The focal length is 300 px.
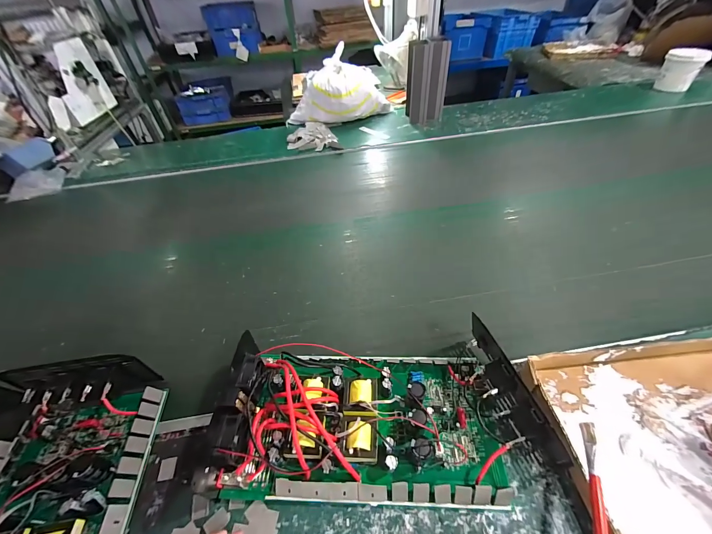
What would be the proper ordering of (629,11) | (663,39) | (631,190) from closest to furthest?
(631,190)
(663,39)
(629,11)

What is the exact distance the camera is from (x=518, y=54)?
171.7cm

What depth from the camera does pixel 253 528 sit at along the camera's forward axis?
0.337 metres

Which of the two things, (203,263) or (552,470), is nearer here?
(552,470)

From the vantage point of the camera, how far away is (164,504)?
359 mm

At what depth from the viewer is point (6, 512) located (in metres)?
0.322

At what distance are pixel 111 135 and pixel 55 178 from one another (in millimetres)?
560

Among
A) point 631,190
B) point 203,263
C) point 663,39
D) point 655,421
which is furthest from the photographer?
point 663,39

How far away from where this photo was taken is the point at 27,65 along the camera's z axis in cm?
126.3

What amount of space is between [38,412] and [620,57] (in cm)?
250.1

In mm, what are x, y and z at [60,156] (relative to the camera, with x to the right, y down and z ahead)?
(-1129, -422, 1144)

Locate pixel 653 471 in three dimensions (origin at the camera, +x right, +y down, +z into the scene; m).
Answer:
(0.343, 0.236, 0.345)

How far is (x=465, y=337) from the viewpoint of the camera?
488mm

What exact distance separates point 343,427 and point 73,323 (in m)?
0.572

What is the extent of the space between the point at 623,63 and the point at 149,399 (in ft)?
7.462

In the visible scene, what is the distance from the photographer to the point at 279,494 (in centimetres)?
34.8

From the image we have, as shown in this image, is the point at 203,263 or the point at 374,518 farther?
the point at 203,263

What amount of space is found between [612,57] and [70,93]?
8.463 feet

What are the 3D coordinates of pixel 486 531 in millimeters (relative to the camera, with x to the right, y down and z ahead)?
(141, 286, 324)

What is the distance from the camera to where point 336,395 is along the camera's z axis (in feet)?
1.343

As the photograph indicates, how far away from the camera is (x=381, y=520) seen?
0.336m

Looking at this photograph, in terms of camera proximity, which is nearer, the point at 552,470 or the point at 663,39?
the point at 552,470

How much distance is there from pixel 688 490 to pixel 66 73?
7.155 feet
